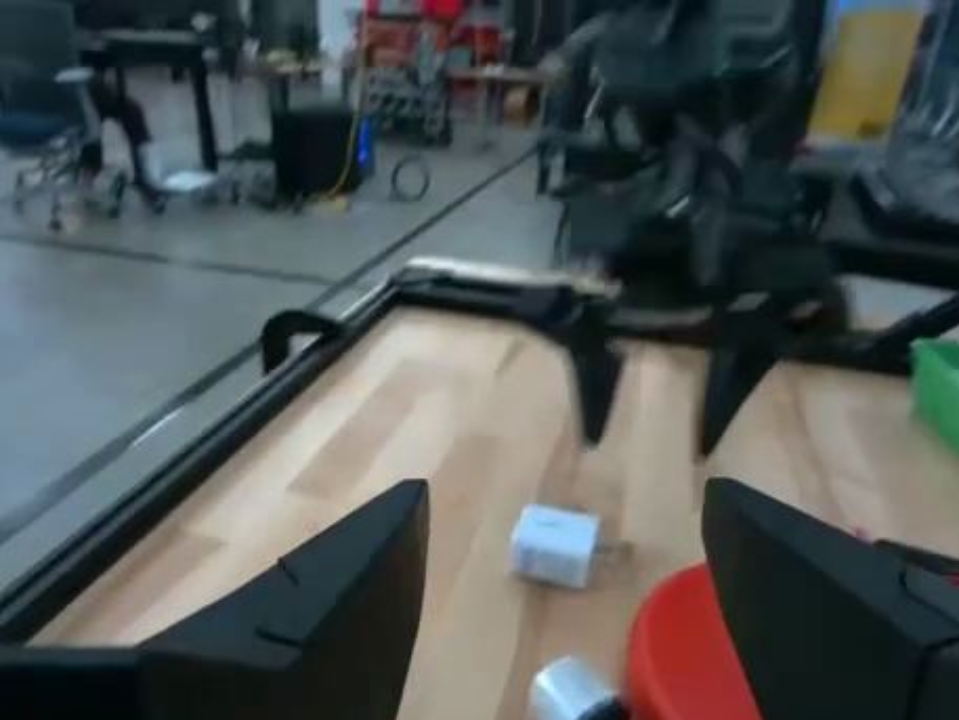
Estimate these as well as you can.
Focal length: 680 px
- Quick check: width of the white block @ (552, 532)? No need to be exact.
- around 4 cm
